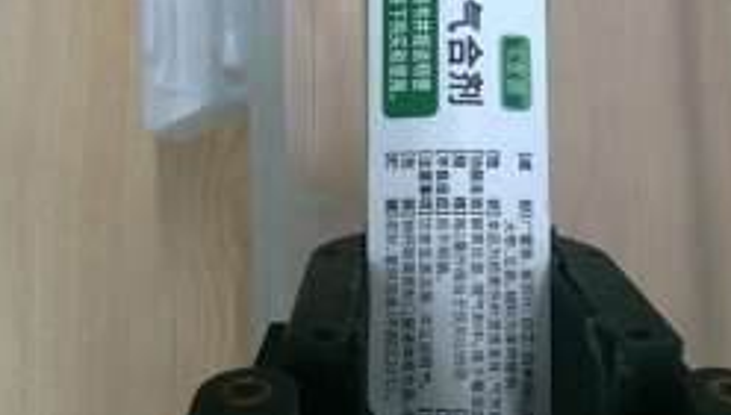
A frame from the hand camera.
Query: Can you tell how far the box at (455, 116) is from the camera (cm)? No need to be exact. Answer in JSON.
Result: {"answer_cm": 10}
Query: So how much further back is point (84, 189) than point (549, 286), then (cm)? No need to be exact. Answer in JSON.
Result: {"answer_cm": 15}
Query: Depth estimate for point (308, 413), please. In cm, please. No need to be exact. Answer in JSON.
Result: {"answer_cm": 8}
